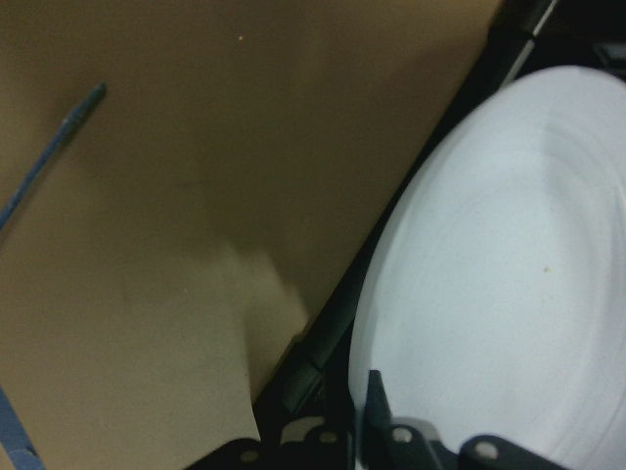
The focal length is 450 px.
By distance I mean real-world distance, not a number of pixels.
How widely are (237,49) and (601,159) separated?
16.0 centimetres

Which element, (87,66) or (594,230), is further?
(594,230)

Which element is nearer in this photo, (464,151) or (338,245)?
(464,151)

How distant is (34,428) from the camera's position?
0.617 feet

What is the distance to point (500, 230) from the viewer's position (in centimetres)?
19.6

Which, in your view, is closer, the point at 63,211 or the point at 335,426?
the point at 335,426

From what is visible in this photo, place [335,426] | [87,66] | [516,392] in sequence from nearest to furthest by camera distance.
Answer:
[335,426] < [87,66] < [516,392]

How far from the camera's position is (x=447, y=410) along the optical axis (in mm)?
202

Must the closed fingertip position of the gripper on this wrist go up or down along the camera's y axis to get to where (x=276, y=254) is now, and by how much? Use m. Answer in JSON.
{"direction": "up", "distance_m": 0.050}

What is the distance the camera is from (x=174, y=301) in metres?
0.188

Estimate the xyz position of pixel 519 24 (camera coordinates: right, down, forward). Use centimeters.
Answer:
(8.4, -8.7, 18.5)

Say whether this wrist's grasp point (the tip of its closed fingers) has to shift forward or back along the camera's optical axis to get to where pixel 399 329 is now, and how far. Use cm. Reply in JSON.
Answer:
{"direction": "forward", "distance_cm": 2.3}

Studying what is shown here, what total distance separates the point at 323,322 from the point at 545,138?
0.122m

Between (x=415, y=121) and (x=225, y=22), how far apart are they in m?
0.086

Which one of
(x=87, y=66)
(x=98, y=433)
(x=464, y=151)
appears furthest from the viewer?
(x=98, y=433)

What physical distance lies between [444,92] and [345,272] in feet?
0.294

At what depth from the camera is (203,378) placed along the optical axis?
205 mm

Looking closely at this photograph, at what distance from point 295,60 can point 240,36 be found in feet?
0.072

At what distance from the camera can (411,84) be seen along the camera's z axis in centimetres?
18.8

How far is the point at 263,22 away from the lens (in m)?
0.162

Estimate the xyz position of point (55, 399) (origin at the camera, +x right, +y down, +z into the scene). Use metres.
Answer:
(-0.107, 0.067, 0.186)

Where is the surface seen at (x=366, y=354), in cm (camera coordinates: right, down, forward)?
(1.8, 4.1, 15.8)

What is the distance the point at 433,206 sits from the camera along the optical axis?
6.92 inches

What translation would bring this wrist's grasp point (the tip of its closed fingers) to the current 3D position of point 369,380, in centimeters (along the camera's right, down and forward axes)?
(0.5, -1.1, -1.3)

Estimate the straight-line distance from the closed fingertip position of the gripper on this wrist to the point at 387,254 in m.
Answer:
0.054

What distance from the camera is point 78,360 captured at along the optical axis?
0.603 ft

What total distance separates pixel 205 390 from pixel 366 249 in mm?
98
